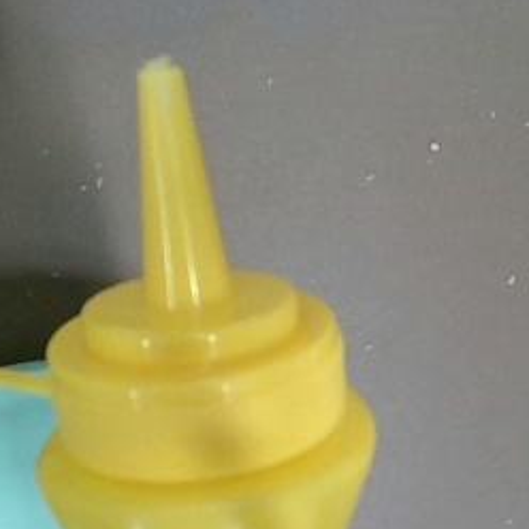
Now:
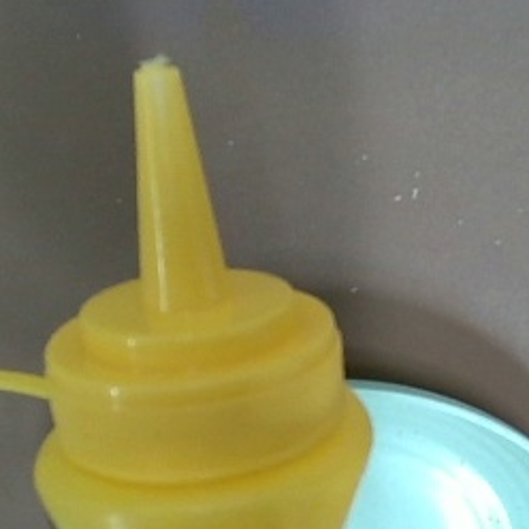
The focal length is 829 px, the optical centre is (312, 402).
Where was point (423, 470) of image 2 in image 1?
hidden
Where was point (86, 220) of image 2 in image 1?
out of view
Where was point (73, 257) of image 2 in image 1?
out of view
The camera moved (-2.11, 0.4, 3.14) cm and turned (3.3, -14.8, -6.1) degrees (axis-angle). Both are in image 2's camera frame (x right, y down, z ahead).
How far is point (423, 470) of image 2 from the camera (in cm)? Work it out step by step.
Same point in image 1: hidden, so can't triangulate
Estimated depth ≈ 29.0 cm
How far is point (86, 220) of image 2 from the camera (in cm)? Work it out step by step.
Same point in image 1: out of view, so can't triangulate
Estimated depth ≈ 24.7 cm
